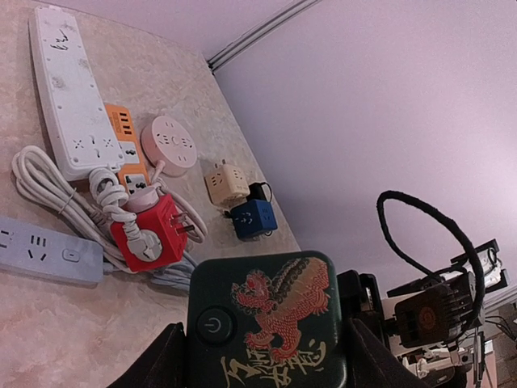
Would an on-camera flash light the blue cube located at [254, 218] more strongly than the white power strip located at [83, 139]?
no

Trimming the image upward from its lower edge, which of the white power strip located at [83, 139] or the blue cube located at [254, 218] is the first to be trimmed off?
the blue cube

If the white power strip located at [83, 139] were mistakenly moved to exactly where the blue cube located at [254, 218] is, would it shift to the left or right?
right

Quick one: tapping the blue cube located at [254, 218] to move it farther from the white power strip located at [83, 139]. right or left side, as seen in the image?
left

